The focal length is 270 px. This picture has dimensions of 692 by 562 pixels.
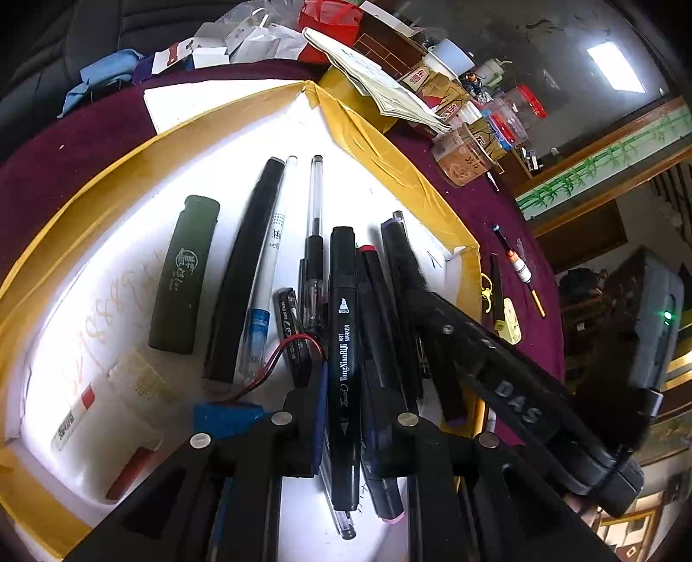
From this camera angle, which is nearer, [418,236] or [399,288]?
[399,288]

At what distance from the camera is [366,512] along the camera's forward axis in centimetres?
12.2

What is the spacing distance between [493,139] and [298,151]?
0.958 feet

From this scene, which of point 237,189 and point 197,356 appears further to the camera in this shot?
point 237,189

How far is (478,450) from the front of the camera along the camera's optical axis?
0.197ft

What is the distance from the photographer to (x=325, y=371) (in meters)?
0.11

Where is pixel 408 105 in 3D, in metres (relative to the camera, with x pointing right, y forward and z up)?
(0.070, 0.218, 0.201)

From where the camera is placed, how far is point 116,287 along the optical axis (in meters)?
0.09

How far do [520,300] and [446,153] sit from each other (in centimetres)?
29.2

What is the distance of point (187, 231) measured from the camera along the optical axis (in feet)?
0.36

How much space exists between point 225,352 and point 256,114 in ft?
0.53

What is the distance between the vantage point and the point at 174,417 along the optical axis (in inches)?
3.50

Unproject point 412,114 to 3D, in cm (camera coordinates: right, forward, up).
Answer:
(7.8, 23.4, 20.2)

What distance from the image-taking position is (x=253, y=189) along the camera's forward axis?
142mm

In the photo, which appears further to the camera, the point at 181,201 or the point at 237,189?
the point at 237,189

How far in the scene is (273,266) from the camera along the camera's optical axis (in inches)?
5.46

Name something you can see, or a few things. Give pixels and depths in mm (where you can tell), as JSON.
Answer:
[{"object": "white bottle", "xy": [100, 415]}, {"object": "dark green lighter", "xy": [184, 277], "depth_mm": 103}, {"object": "shallow box", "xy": [130, 160]}, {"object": "black art marker", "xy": [344, 277], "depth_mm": 132}]

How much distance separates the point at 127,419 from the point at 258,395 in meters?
0.06
